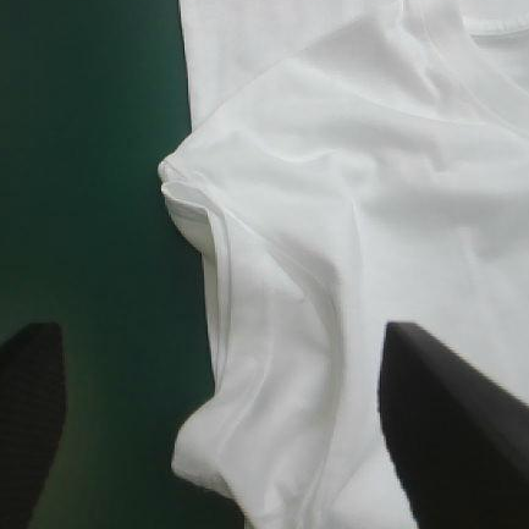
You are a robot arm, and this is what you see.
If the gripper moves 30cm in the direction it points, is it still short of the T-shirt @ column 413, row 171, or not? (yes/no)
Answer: No
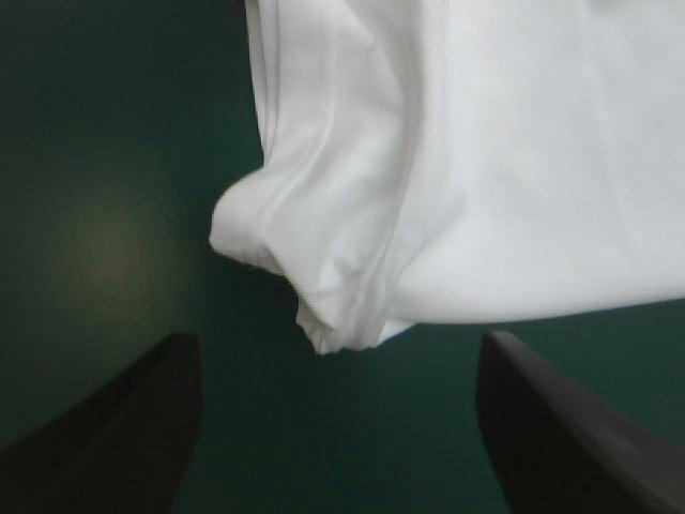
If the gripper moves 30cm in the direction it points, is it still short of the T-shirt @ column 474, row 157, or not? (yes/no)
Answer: No
